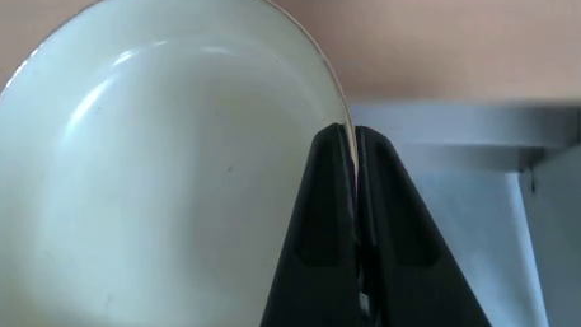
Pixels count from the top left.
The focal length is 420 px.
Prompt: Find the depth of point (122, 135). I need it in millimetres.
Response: Around 164 millimetres.

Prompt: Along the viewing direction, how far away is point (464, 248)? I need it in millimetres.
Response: Around 875 millimetres.

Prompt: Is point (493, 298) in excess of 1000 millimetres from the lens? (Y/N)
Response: N.

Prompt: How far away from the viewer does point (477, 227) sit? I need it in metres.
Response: 0.871 metres, roughly.

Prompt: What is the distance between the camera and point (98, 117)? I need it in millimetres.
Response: Approximately 163 millimetres.

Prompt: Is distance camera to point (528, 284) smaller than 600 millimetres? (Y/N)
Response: N.

